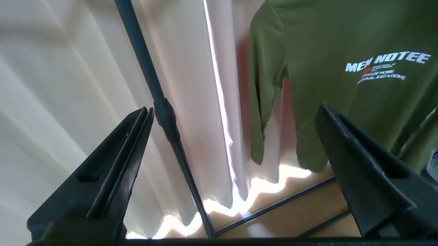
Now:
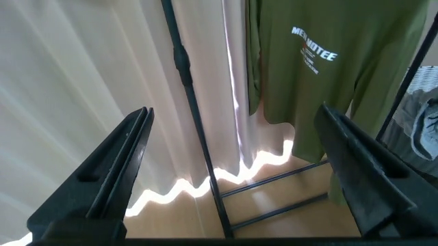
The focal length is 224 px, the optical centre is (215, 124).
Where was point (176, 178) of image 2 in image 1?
[164, 215]
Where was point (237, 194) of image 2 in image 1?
[233, 229]
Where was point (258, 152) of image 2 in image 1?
[252, 180]
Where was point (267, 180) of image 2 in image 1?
[265, 210]
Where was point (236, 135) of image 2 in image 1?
[228, 167]
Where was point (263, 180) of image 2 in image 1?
[260, 210]
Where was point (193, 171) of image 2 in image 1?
[183, 210]
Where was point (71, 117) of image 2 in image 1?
[30, 173]
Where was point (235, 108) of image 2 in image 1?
[228, 144]
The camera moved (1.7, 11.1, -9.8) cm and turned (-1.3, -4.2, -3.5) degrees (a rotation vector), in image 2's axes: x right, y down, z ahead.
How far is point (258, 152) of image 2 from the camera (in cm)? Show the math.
In image 1: (252, 180)
Lens distortion: small
Corrected for the turn = (252, 180) rotated by (1.3, 4.2, 3.5) degrees = (265, 178)
Shift in y = 178 - 152 = 26 px
Pixels from centre = 178 - 124 = 54 px
Depth = (focal length * move down - pixels from centre * move ahead) / shift = (224 * 11.1 - 54 * (-9.8)) / 26 = (2486.4 - (-529.2)) / 26 = 3015.6 / 26 = 116.0 cm
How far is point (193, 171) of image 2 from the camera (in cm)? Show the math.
In image 1: (183, 210)
Lens distortion: small
Corrected for the turn = (183, 210) rotated by (1.3, 4.2, 3.5) degrees = (195, 202)
Shift in y = 202 - 171 = 31 px
Pixels from centre = 202 - 124 = 78 px
Depth = (focal length * move down - pixels from centre * move ahead) / shift = (224 * 11.1 - 78 * (-9.8)) / 31 = (2486.4 - (-764.4)) / 31 = 3250.8 / 31 = 104.9 cm
